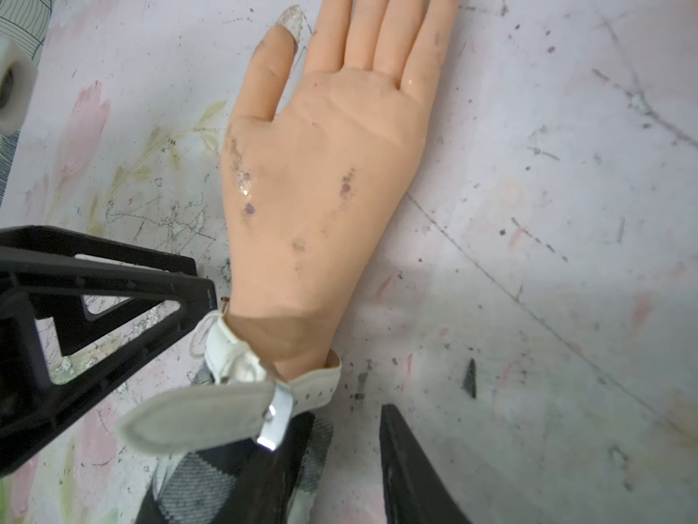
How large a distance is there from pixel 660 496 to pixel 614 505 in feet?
0.04

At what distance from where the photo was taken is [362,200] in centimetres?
10.5

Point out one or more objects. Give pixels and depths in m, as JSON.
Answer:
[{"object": "buckle", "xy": [274, 419], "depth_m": 0.077}]

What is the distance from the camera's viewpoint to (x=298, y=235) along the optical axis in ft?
0.34

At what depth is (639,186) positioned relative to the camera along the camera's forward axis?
9.8 centimetres

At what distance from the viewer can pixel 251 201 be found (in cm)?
10.9

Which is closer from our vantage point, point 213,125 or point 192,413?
point 192,413

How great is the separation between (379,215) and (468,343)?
2.17 inches

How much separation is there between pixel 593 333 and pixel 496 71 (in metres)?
0.10

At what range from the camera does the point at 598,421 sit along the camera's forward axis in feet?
0.31

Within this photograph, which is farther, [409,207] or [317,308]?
[409,207]

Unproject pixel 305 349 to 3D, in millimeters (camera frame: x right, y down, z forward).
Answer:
(-16, 29, 103)

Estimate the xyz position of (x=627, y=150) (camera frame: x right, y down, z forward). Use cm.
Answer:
(9.0, -3.4, 10.0)

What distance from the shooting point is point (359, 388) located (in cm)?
12.8

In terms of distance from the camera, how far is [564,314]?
0.10 metres

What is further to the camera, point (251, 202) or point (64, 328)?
point (64, 328)

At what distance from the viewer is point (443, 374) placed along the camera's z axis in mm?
114

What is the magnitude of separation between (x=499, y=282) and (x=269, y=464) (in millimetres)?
92
